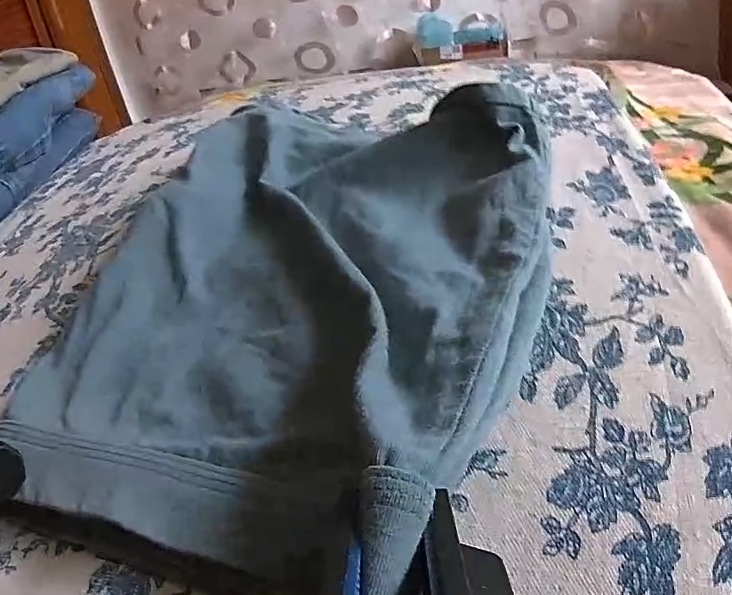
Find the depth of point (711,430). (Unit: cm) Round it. 14
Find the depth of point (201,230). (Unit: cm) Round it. 26
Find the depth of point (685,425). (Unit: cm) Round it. 14
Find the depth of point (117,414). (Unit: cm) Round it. 18
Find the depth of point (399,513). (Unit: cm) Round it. 10
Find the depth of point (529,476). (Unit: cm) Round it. 14
